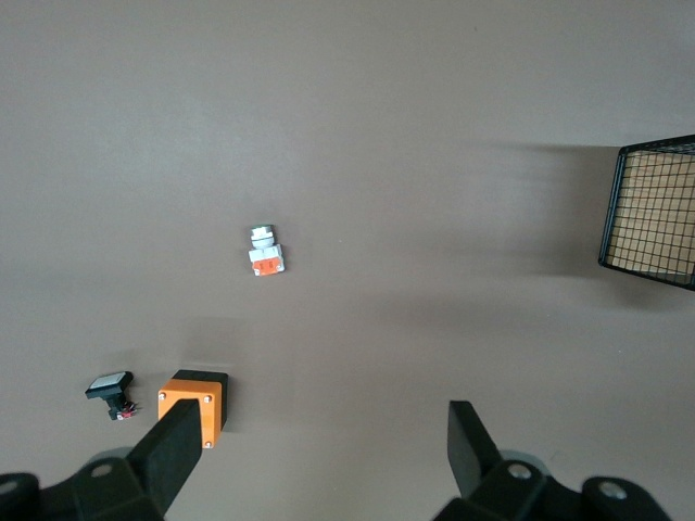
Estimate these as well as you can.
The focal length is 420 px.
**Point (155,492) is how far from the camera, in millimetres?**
119 millimetres

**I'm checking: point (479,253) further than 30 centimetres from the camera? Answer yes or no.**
yes

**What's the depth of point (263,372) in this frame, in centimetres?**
58.8 centimetres

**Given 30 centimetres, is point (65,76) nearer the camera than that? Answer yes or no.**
no

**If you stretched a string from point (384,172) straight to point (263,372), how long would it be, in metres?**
0.321 metres

